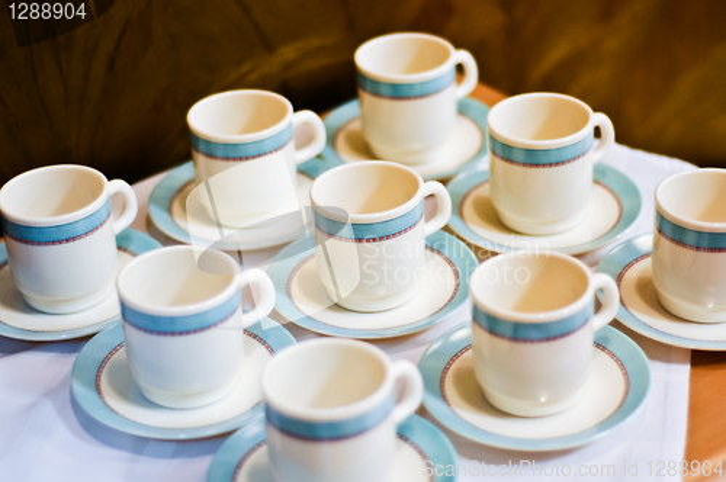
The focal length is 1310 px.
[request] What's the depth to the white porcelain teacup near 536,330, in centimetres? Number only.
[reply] 75.3
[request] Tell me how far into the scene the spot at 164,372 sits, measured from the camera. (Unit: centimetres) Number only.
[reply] 79.1
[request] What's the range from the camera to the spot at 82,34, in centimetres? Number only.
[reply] 98.7
